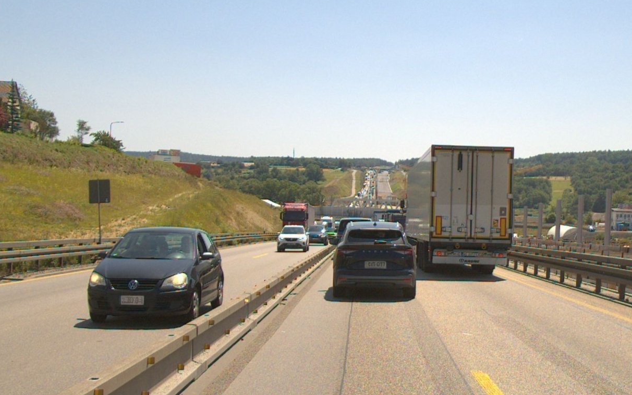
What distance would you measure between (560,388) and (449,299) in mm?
9801

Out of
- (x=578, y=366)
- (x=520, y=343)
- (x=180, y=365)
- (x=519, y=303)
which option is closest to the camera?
(x=180, y=365)

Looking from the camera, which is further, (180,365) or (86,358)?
(86,358)

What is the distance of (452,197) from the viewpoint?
25.8 m

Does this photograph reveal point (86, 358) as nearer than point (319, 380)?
No

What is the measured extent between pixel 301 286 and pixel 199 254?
19.9 ft

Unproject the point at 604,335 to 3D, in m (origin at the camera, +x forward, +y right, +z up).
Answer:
(12.03, 4.24, -1.93)

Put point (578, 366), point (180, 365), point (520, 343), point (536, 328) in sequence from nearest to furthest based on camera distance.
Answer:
point (180, 365), point (578, 366), point (520, 343), point (536, 328)

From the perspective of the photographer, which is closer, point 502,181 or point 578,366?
point 578,366

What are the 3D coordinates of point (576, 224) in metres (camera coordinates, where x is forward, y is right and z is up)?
(41.95, 13.29, -1.30)

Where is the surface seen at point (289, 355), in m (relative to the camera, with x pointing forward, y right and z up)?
(9.98, -0.31, -1.79)

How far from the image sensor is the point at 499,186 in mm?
25693

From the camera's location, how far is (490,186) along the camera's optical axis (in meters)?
25.7

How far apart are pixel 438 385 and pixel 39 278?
1810 cm

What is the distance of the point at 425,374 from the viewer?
8.75 meters

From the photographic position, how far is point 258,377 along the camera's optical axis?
341 inches

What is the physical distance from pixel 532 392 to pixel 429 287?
13309mm

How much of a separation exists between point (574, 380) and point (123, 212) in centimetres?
6998

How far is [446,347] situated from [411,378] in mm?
2201

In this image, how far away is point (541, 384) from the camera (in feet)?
26.9

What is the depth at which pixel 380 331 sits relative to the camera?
477 inches

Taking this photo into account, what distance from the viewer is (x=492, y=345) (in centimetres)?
1099

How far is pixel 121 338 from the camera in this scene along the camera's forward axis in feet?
37.9
